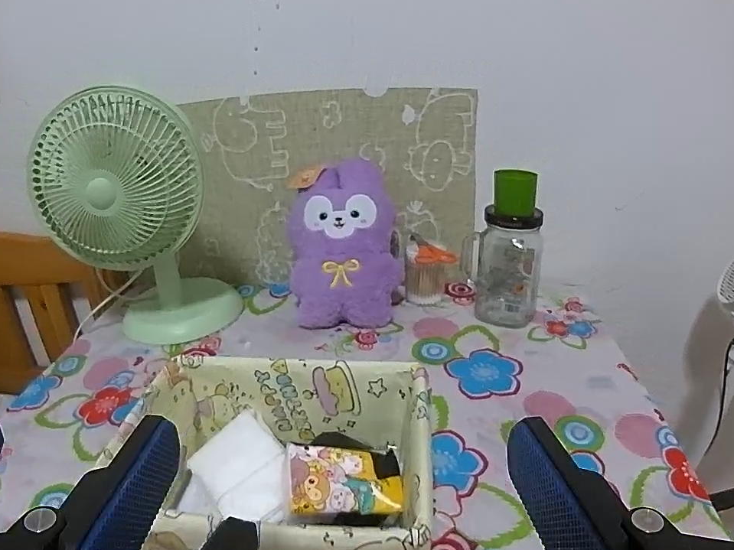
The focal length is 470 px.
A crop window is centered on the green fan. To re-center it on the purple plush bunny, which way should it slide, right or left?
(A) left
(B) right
B

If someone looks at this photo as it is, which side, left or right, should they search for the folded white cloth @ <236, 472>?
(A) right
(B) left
B

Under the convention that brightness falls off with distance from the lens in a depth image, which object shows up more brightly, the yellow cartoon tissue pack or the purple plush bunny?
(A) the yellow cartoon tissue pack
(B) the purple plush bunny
A

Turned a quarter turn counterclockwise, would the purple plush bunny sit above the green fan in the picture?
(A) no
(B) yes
B

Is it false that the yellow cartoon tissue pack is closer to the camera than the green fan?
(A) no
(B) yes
A

